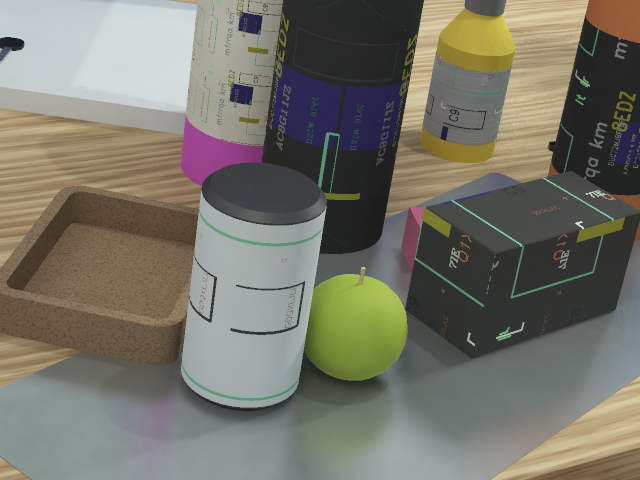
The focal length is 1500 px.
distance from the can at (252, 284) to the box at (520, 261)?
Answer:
18.6 cm.
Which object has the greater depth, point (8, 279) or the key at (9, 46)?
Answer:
The key at (9, 46).
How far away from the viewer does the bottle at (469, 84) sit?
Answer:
111.7 cm.
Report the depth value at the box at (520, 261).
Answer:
88.2 cm.
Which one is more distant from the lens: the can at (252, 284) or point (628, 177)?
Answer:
Point (628, 177).
